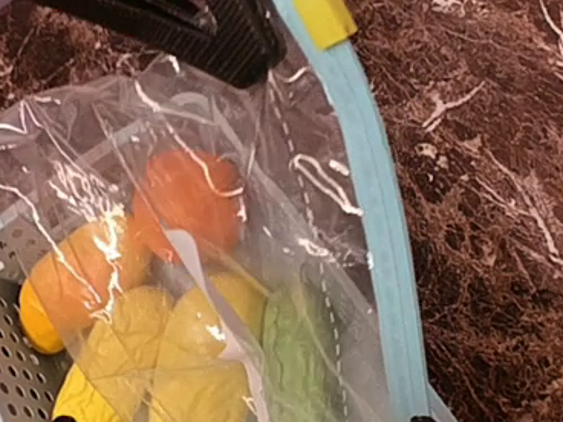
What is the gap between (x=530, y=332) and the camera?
1.018ft

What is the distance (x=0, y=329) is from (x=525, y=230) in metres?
0.362

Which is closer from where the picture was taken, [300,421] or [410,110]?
[300,421]

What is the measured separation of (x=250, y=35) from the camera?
0.121 meters

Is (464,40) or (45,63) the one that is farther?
(45,63)

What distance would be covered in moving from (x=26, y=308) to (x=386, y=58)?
0.336m

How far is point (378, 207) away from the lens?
12.1cm

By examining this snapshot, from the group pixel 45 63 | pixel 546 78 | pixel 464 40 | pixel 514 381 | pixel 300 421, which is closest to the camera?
pixel 300 421

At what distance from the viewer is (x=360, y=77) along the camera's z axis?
4.56 inches

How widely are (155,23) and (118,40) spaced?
39.2 centimetres

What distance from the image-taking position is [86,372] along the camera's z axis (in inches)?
11.33

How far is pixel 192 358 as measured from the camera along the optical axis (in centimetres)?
28.2

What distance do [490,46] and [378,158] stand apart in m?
0.353

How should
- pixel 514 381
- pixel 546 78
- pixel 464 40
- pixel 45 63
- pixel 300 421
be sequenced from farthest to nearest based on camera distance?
pixel 45 63 > pixel 464 40 > pixel 546 78 > pixel 514 381 > pixel 300 421

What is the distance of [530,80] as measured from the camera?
0.388 m

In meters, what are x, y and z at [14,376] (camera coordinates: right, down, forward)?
(-0.165, 0.107, 0.289)

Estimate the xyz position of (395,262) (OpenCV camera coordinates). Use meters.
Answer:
(0.027, 0.012, 0.122)

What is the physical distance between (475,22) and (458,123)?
0.368 feet

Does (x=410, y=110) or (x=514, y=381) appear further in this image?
(x=410, y=110)

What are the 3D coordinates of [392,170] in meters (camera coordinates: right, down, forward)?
(0.026, -0.009, 0.120)

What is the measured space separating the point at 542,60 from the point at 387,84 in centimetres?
13.9

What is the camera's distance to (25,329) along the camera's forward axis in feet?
1.054

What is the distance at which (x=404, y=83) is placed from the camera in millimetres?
406
